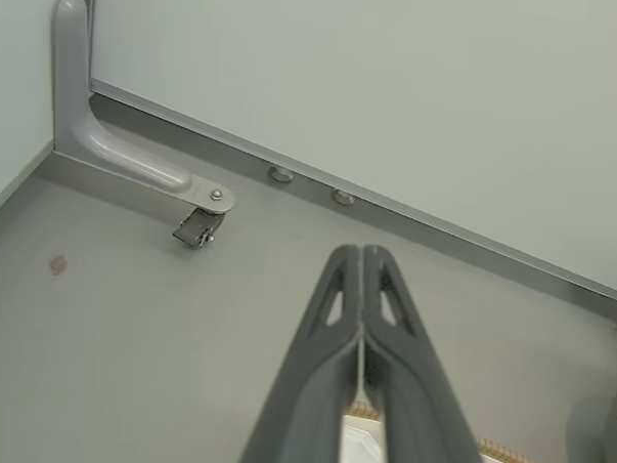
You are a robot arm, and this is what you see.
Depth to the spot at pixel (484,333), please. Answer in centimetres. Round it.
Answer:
From the viewpoint of this photo, the spot at pixel (484,333) is 73 cm away.
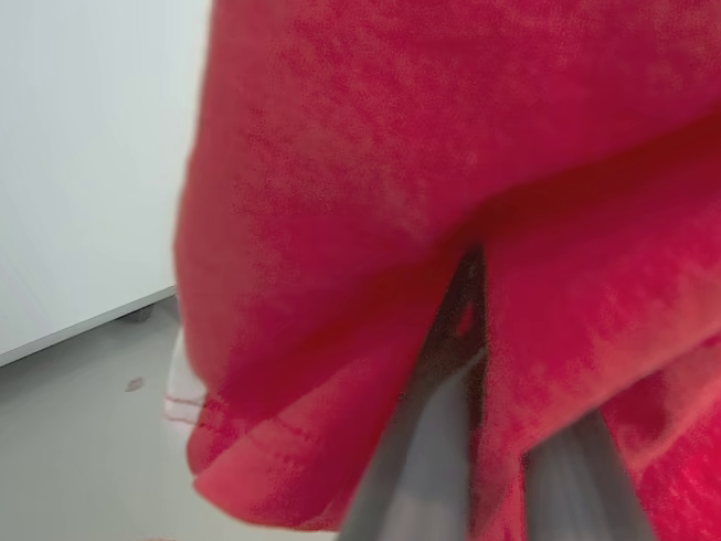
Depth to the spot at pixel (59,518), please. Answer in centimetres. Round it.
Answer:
From the viewpoint of this photo, the spot at pixel (59,518) is 64 cm away.
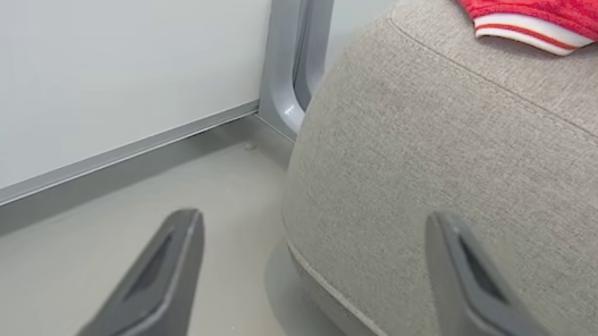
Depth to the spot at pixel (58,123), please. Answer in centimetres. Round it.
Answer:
From the viewpoint of this photo, the spot at pixel (58,123) is 55 cm away.
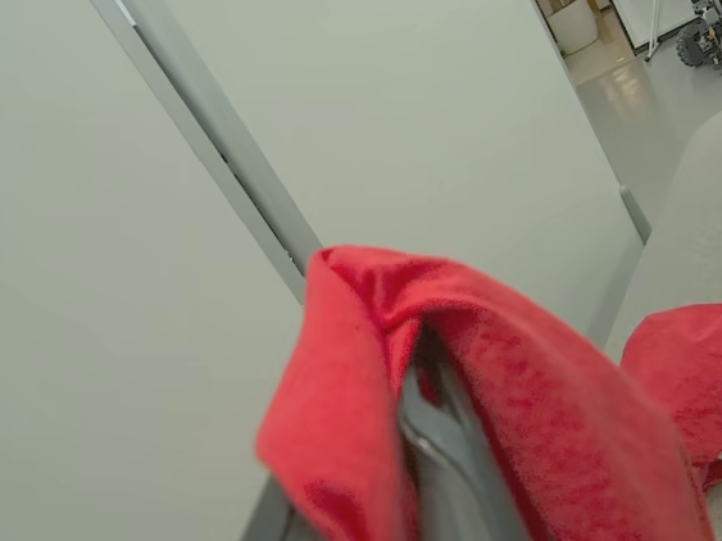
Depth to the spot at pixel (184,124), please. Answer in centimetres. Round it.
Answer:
From the viewpoint of this photo, the spot at pixel (184,124) is 67 cm away.
